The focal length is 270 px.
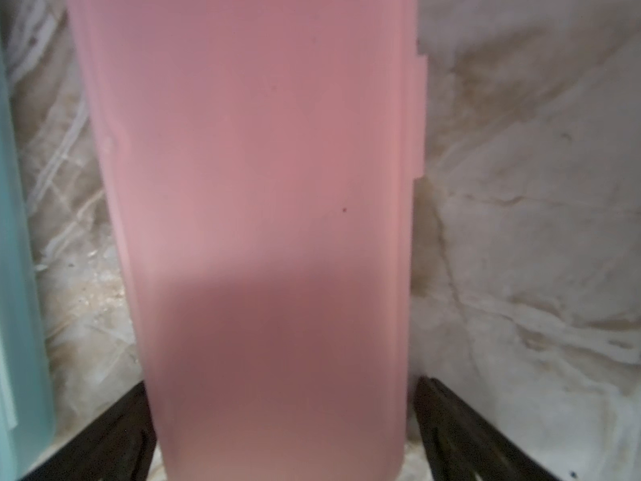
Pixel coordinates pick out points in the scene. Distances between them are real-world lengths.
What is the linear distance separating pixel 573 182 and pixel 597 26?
0.039m

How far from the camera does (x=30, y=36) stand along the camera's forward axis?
0.064 metres

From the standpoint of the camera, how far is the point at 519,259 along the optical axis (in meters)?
0.094

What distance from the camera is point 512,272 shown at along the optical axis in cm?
9.5

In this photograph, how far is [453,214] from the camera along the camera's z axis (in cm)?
8.8

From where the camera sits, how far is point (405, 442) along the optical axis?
10.3 cm

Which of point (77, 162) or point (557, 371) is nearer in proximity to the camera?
point (77, 162)

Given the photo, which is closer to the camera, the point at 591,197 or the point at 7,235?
the point at 7,235

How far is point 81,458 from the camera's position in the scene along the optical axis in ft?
0.187

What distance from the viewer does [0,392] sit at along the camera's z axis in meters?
0.069

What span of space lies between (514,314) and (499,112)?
6.1 cm

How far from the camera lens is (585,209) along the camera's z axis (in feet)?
0.305

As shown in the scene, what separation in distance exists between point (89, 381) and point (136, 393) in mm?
25

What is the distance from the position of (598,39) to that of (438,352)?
0.095 meters

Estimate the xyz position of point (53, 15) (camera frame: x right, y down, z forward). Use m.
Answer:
(-0.071, -0.056, 0.064)

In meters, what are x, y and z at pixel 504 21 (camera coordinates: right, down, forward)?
(0.049, -0.055, 0.079)
